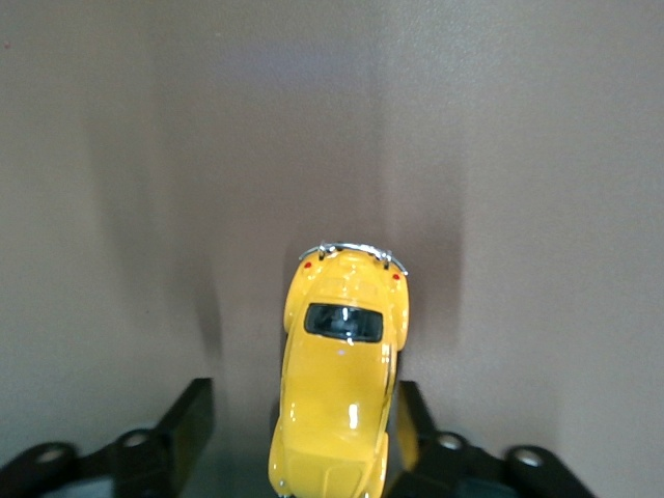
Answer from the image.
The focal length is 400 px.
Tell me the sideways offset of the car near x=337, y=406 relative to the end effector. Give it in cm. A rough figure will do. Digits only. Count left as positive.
-1
